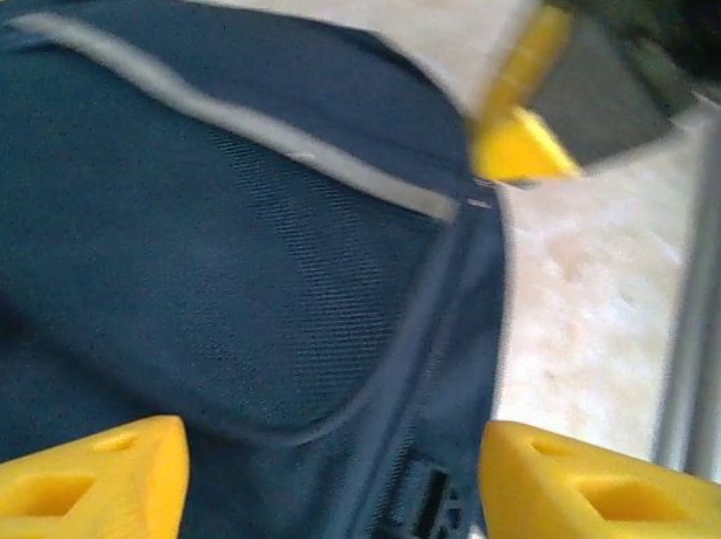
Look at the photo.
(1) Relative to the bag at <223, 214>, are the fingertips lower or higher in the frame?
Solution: Lower.
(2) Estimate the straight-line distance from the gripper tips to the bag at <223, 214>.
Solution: Approximately 4.2 in.
